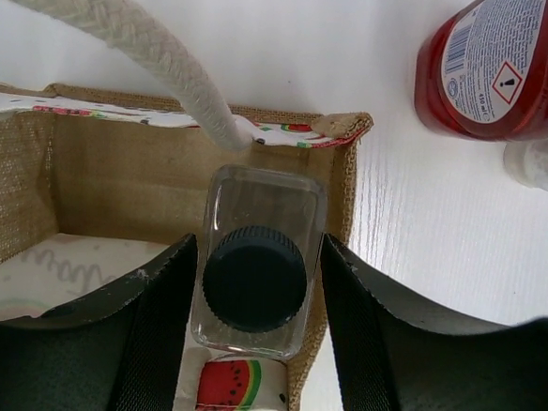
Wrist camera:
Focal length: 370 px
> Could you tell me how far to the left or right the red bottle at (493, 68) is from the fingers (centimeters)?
Right by 12.4 centimeters.
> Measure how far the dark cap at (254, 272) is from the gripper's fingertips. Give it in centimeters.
3.1 centimeters.
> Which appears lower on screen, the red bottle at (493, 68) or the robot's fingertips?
The robot's fingertips.
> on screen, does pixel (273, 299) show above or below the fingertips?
Below.
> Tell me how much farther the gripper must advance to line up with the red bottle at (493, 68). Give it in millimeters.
92 millimeters.
